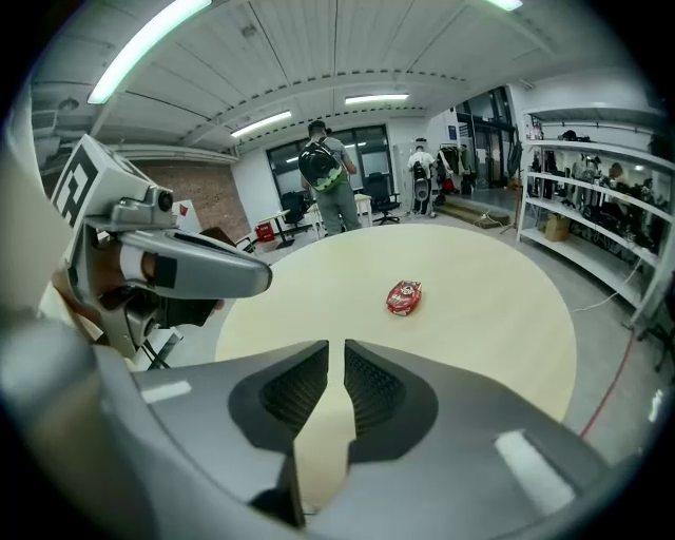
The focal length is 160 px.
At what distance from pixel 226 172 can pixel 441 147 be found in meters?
6.33

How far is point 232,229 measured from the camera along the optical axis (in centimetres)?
388.0

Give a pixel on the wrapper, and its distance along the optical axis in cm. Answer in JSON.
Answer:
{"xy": [405, 295], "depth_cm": 34.0}

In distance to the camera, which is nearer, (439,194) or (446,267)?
(446,267)

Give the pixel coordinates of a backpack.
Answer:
[319, 170]

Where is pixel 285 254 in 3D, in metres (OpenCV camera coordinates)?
(-1.063, -0.254, 3.123)

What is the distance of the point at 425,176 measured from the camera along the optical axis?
2873 mm

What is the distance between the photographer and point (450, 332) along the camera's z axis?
250 mm

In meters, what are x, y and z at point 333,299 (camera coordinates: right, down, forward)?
(-0.012, 0.084, 0.422)

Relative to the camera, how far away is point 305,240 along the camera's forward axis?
11.934ft

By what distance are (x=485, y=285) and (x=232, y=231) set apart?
4.94 meters

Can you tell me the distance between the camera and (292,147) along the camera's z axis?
4.02 m

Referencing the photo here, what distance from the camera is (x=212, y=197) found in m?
3.17

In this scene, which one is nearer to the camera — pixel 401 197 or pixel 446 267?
pixel 446 267

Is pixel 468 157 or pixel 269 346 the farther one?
pixel 468 157

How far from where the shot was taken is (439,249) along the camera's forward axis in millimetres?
524

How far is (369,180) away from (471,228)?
87.94 inches

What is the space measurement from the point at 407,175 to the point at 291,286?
4468 mm

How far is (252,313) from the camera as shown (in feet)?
1.39
